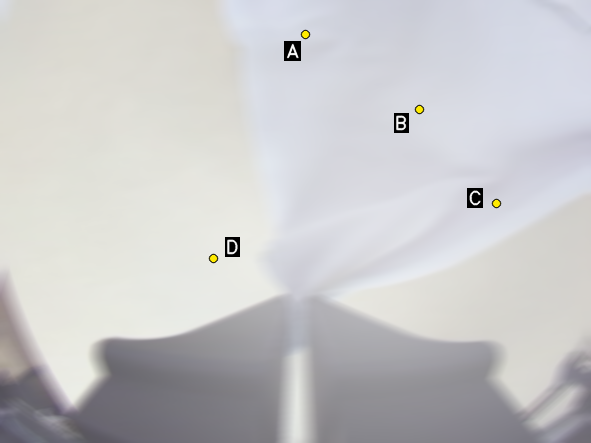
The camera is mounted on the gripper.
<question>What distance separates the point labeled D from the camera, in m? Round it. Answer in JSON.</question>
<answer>{"estimate_m": 0.17}</answer>
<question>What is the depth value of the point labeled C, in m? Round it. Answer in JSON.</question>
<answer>{"estimate_m": 0.17}</answer>
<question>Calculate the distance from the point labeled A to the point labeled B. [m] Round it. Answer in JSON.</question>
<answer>{"estimate_m": 0.09}</answer>
